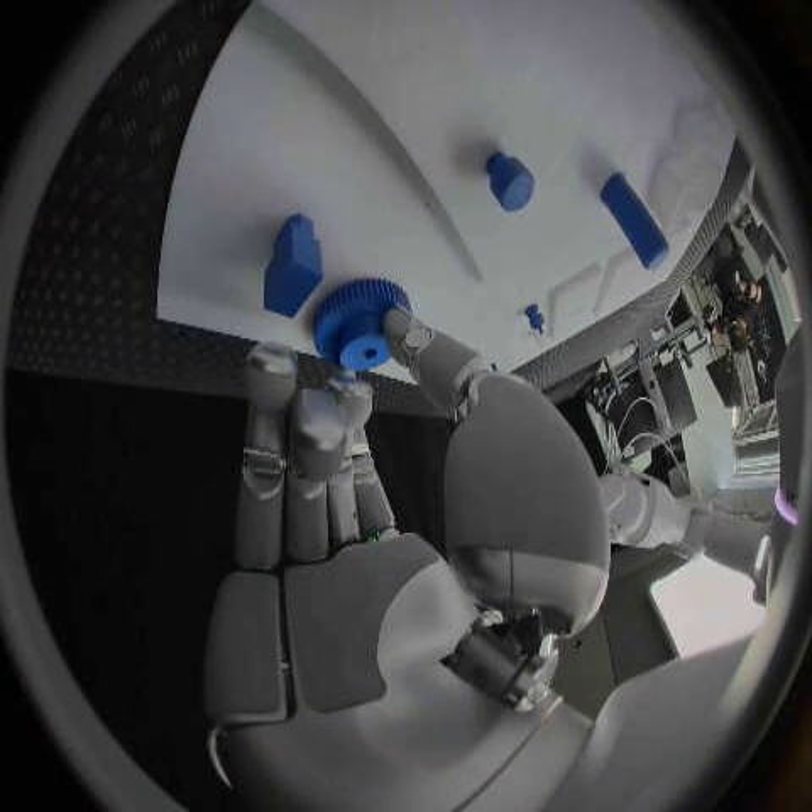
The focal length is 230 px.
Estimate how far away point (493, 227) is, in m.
0.085
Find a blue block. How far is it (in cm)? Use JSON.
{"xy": [295, 271], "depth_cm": 6.1}
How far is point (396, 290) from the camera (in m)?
0.115
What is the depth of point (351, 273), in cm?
10.3
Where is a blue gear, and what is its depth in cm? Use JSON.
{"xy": [347, 329], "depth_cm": 11.3}
